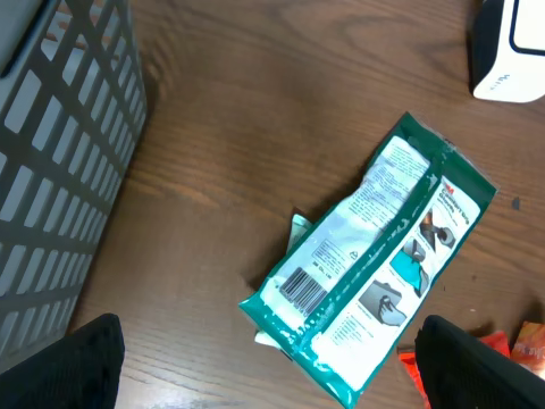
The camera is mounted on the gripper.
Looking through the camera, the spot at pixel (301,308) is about 13.2 inches away.
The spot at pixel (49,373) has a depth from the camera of 2.7 inches.
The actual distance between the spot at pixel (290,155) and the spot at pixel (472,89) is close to 9.7 inches.
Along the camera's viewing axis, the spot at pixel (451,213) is 15.4 inches out.
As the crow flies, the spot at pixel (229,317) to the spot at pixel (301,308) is 3.1 inches.
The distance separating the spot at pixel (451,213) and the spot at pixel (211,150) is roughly 10.4 inches.
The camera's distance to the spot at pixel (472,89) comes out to 17.8 inches.
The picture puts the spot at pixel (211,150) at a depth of 15.8 inches.
